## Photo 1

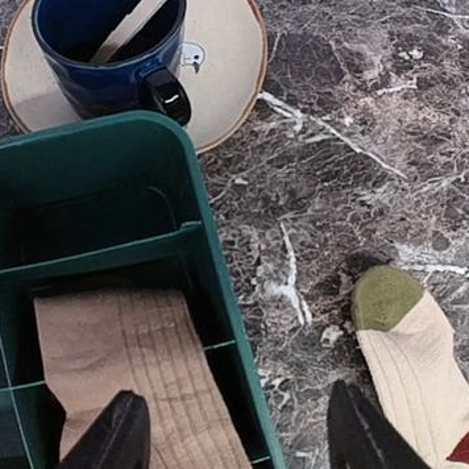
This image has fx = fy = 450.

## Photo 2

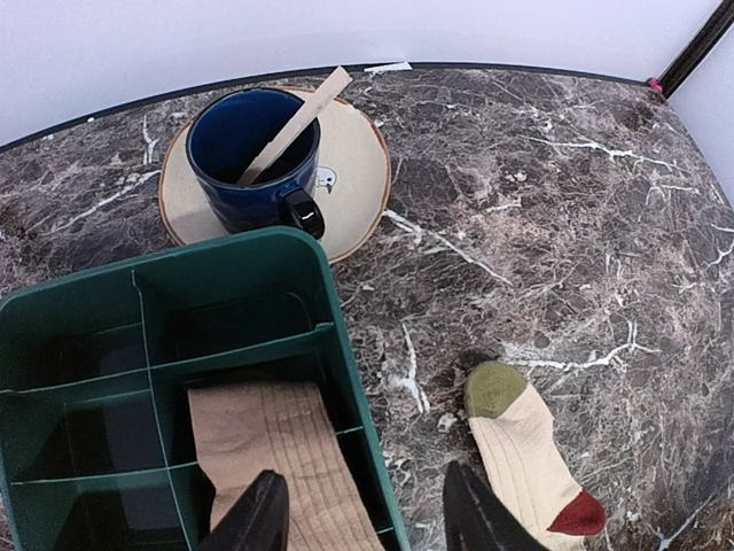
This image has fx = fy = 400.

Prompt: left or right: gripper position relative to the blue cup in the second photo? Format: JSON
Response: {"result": "right"}

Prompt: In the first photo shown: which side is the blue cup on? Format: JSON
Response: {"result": "left"}

